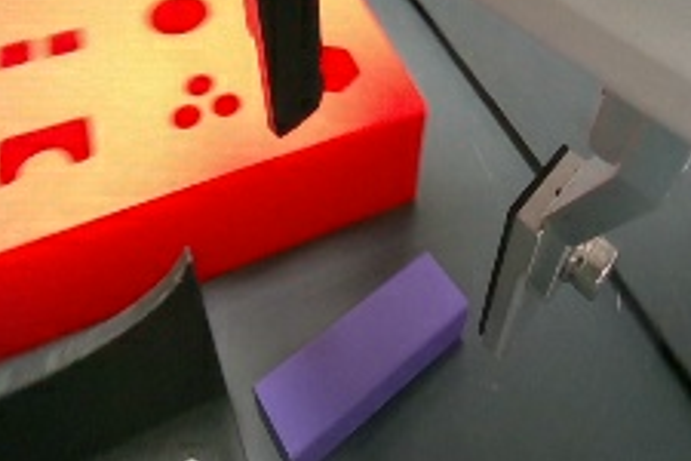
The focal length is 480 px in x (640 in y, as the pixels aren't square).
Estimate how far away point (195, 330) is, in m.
0.183
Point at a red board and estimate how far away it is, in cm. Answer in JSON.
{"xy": [124, 127], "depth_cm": 23.1}
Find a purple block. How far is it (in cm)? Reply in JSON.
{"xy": [324, 391], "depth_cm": 20.4}
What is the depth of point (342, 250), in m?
0.268
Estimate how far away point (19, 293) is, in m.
0.209
